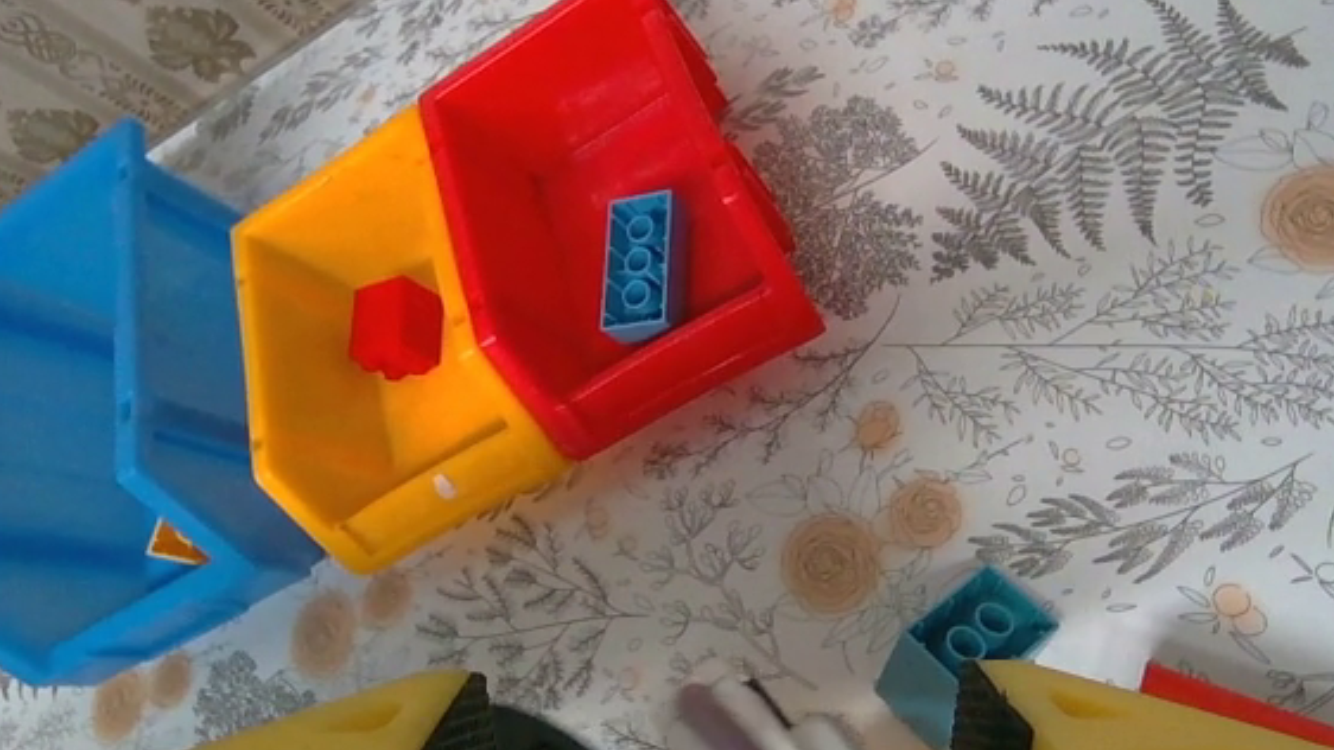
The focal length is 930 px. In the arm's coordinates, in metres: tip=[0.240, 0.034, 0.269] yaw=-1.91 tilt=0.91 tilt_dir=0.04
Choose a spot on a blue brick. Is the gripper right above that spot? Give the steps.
Blue brick: at (644, 236)
Going straight down, the gripper lands at: (1050, 721)
Gap right in the picture ≈ -0.141 m
Gap up in the picture ≈ 0.208 m
Picture right, in the arm's axes = (cos(yaw), sin(yaw)) = (cos(-1.91), sin(-1.91)) = (-0.333, -0.943)
Picture up, in the arm's axes = (-sin(yaw), cos(yaw)) = (0.943, -0.333)
Move = gap right × picture right + gap up × picture up = -0.141 × (-0.333, -0.943) + 0.208 × (0.943, -0.333) = (0.243, 0.064) m
New position = tip + move = (0.240, 0.034) + (0.243, 0.064) = (0.483, 0.098) m
Distance to move = √(0.243² + 0.064²) = 0.251 m
Lined up (within 0.02 m)? 0.251 ≥ 0.02, so no
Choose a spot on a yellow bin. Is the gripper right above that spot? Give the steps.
Yellow bin: at (376, 461)
Going straight down, the gripper lands at: (1050, 721)
Gap right in the picture ≈ -0.296 m
Gap up in the picture ≈ 0.126 m
Picture right, in the arm's axes = (cos(yaw), sin(yaw)) = (cos(-1.91), sin(-1.91)) = (-0.333, -0.943)
Picture up, in the arm's axes = (-sin(yaw), cos(yaw)) = (0.943, -0.333)
Move = gap right × picture right + gap up × picture up = -0.296 × (-0.333, -0.943) + 0.126 × (0.943, -0.333) = (0.217, 0.237) m
New position = tip + move = (0.240, 0.034) + (0.217, 0.237) = (0.457, 0.271) m
Distance to move = √(0.217² + 0.237²) = 0.321 m
Lined up (within 0.02 m)? 0.321 ≥ 0.02, so no
